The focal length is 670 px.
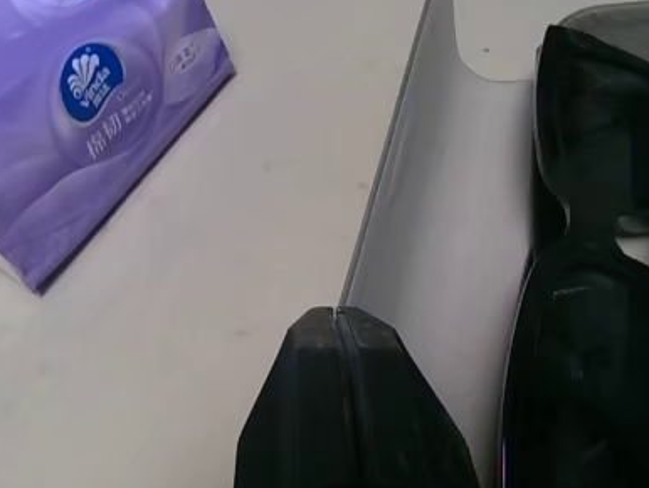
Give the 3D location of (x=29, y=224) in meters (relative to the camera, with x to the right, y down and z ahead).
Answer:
(-0.096, -0.006, 0.210)

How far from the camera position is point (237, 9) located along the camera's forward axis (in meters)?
0.30

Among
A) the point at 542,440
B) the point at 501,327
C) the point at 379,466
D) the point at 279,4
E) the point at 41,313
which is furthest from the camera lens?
the point at 279,4

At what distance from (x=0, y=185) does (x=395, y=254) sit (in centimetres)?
12.3

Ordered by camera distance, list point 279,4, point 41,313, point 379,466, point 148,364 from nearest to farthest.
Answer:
point 379,466 → point 148,364 → point 41,313 → point 279,4

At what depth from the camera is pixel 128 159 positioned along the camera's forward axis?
23.4 cm

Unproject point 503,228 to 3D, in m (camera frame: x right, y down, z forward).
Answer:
(0.050, -0.004, 0.188)

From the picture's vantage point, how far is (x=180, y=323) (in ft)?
0.66

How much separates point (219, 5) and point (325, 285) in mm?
168

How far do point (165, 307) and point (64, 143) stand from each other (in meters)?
0.06

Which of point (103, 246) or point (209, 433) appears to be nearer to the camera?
point (209, 433)

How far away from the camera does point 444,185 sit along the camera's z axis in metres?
0.20

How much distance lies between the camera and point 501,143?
20.5 centimetres

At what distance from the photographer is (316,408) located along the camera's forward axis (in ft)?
0.27

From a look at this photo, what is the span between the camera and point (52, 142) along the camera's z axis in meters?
0.21

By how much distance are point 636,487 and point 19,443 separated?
165 millimetres

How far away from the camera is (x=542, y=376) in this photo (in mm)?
138

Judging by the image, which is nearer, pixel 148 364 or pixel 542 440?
pixel 542 440

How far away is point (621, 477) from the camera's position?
12.5 cm

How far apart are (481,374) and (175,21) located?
0.16 m

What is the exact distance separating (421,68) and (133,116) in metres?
0.10

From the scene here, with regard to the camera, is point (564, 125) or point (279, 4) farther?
point (279, 4)

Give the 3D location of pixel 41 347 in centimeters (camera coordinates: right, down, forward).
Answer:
(-9.4, 3.4, 21.1)
